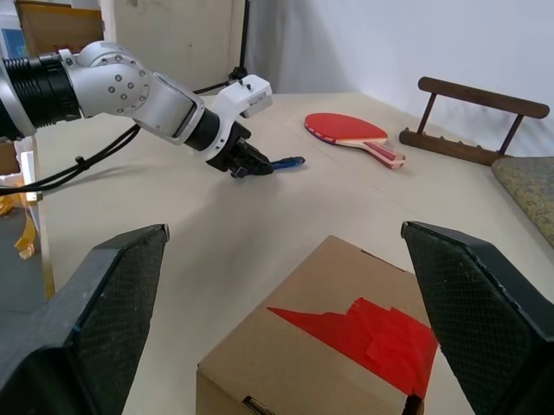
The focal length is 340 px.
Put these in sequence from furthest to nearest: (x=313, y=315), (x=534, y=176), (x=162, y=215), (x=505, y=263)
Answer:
(x=534, y=176), (x=162, y=215), (x=313, y=315), (x=505, y=263)

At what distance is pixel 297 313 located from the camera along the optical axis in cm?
20.5

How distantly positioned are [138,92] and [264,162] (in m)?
0.19

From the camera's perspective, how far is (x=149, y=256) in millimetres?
89

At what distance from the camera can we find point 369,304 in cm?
21.6

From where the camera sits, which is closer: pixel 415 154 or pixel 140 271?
pixel 140 271

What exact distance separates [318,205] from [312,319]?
237mm

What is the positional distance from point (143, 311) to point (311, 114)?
0.65 meters

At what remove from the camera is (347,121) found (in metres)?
0.68

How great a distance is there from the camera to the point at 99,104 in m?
0.29

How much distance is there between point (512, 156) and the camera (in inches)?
24.57

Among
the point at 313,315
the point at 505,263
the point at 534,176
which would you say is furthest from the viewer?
the point at 534,176

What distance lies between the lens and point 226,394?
0.16 meters

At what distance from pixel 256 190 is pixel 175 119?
0.456 ft

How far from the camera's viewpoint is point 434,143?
636 mm

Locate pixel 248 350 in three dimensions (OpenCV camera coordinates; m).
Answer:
(-0.012, 0.076, 0.178)

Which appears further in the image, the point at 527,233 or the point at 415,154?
the point at 415,154

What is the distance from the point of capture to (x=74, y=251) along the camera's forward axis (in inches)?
12.27

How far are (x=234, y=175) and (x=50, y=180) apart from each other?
0.700ft

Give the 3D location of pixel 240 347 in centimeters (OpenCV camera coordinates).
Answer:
(-1.6, 7.5, 17.9)

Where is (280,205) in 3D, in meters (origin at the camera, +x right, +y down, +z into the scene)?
(0.010, -0.001, 0.415)

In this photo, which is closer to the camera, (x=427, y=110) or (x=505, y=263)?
(x=505, y=263)

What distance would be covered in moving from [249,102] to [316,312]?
0.27 m
